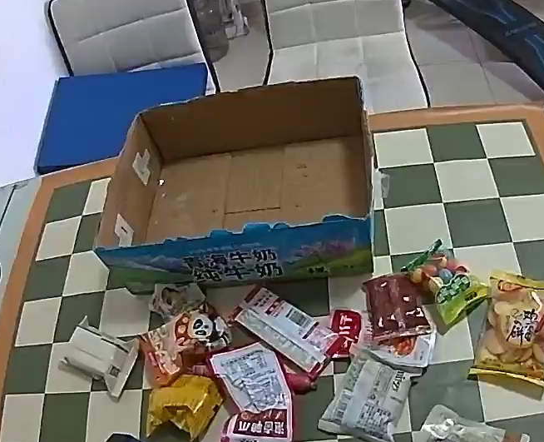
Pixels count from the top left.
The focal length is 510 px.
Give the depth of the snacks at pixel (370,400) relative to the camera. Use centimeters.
48.5 cm
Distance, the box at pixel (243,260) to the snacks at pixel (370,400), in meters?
0.209 m
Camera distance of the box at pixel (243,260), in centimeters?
57.9 cm
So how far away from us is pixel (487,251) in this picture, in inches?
22.9 in
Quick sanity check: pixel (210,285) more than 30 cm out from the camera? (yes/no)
yes
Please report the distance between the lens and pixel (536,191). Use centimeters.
61.9 cm
